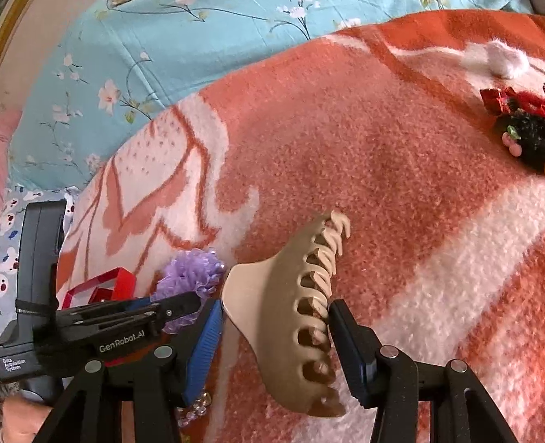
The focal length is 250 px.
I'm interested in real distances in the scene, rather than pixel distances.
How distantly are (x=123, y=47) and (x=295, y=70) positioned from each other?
30.2 centimetres

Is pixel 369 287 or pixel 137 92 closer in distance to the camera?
pixel 369 287

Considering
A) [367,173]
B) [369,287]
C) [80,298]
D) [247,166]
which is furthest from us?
[80,298]

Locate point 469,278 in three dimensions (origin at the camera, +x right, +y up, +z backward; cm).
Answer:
(10.2, -2.7, -9.8)

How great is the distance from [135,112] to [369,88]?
407mm

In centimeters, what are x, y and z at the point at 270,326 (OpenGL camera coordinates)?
(-0.1, -4.6, -10.3)

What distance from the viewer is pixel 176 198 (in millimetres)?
323

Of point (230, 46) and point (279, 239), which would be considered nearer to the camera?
point (279, 239)

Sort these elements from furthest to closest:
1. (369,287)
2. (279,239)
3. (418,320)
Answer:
(279,239)
(369,287)
(418,320)

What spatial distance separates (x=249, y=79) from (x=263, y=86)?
0.02 metres

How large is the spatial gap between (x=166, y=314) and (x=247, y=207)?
0.13 metres

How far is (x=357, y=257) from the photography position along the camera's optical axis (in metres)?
0.15

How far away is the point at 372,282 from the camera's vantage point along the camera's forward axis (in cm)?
13.2

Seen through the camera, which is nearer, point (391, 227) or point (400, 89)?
point (391, 227)

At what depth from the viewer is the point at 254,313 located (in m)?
0.11

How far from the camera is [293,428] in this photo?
0.10 m

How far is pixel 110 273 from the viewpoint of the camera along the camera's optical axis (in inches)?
10.55

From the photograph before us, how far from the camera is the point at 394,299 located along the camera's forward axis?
4.68 inches

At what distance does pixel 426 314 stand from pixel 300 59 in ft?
1.10

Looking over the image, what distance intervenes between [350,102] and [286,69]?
0.13m

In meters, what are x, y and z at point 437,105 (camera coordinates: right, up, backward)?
(0.143, 0.104, -0.167)

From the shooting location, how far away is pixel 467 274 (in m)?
0.10

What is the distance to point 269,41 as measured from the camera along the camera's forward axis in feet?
1.05
